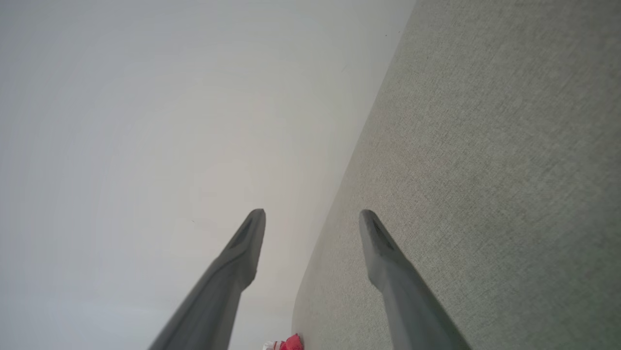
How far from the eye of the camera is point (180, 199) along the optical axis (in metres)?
0.683

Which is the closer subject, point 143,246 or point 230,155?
point 230,155

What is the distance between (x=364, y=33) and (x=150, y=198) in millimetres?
695

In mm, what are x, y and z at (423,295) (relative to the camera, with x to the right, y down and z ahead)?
(33, 35, 68)

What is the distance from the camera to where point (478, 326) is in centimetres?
13.4

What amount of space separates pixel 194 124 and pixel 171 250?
1.543ft

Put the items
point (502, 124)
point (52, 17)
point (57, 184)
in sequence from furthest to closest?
point (57, 184) > point (52, 17) > point (502, 124)

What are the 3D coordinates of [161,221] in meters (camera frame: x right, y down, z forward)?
(-0.453, 0.145, 0.726)

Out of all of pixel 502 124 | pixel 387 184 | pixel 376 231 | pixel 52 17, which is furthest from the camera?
pixel 52 17

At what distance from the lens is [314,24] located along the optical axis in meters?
0.466

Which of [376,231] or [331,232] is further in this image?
[331,232]

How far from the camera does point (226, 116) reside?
0.563 m

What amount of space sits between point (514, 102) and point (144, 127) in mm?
678

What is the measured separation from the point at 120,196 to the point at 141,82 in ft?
1.161

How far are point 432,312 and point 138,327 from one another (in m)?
1.341

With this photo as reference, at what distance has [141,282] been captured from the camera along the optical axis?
879mm

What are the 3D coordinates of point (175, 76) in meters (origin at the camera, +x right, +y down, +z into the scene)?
(-0.290, -0.210, 0.511)

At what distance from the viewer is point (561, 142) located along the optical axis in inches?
4.19

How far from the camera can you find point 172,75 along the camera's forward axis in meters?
0.509

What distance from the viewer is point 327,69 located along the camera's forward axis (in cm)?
51.1

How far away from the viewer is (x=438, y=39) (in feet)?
0.690

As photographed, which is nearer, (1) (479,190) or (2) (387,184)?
(1) (479,190)

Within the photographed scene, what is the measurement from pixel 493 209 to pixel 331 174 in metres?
0.517
